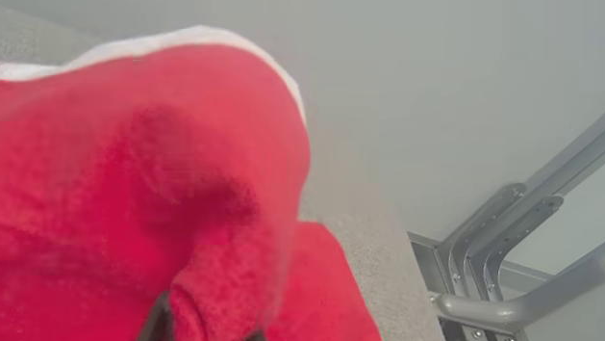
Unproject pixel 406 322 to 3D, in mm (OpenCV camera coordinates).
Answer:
(57, 84, 273)

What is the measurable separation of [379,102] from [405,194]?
18.3 centimetres

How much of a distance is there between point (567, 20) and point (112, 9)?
1.760 feet

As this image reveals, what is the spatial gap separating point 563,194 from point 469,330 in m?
0.253

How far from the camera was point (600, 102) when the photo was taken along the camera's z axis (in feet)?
2.434

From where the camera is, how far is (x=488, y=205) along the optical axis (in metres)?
0.844

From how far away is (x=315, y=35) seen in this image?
63.9 cm

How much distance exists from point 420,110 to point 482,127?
0.095 meters

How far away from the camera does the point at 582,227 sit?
845 millimetres

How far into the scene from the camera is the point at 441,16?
64.2 cm

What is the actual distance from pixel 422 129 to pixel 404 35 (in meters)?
0.148

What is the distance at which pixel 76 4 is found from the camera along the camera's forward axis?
57.2 cm

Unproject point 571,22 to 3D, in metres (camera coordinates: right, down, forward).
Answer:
(0.305, -0.166, 0.665)

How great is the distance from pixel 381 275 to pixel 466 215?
616 millimetres

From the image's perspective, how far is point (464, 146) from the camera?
2.536 ft

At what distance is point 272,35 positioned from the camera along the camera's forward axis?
63.0 centimetres

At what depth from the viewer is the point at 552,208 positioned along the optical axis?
0.839 metres

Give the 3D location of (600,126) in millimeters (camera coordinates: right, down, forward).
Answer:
(398, -53, 764)
